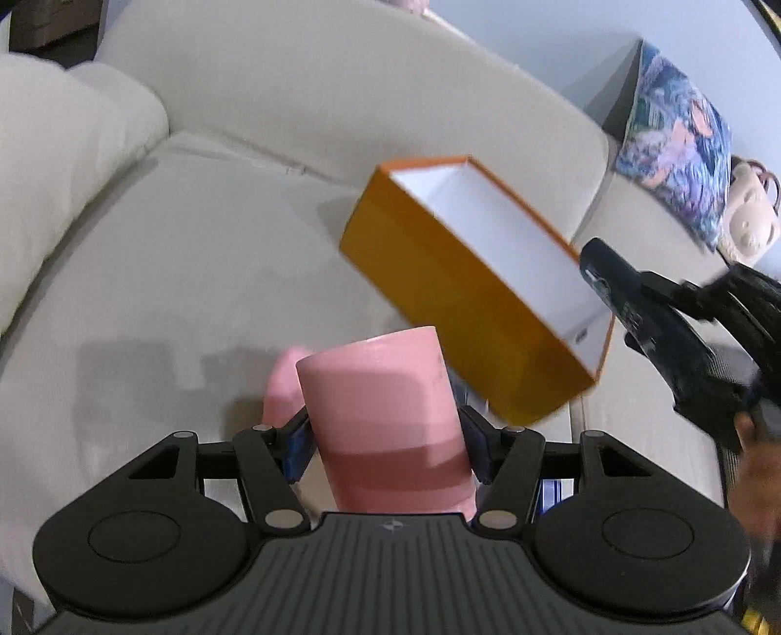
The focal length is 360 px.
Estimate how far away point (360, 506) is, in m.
0.111
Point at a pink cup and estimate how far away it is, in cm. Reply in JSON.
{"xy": [386, 420], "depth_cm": 10.8}
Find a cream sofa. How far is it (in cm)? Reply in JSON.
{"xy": [195, 244], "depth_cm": 34.9}
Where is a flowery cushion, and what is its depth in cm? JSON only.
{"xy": [679, 147], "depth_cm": 45.4}
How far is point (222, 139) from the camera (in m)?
0.487
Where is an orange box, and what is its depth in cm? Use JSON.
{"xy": [469, 298], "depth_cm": 33.8}
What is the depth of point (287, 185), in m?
0.462
